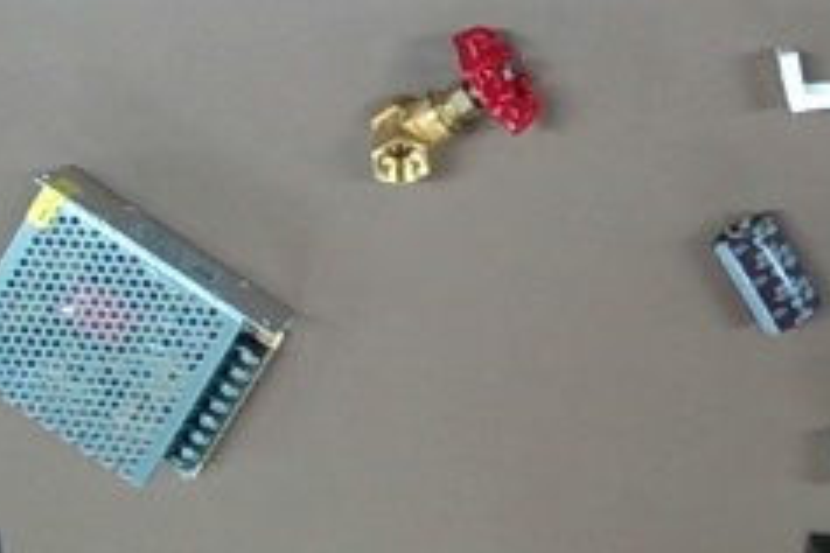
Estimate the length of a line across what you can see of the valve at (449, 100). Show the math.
Actual size ≈ 7.2 cm
Edge pixels: (373, 135), (520, 69)
Apparent size = √((520 - 373)² + (135 - 69)²) = 161 px
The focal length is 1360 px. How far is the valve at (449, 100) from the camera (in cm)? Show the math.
Distance from the camera = focal length × actual size / apparent size = 1360 × 7.2 / 161 = 60.8 cm
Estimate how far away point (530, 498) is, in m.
0.634
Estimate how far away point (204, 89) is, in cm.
62.8
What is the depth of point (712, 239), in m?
0.610
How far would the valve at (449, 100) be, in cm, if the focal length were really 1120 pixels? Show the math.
Distance from the camera = focal length × actual size / apparent size = 1120 × 7.2 / 161 = 50.1 cm
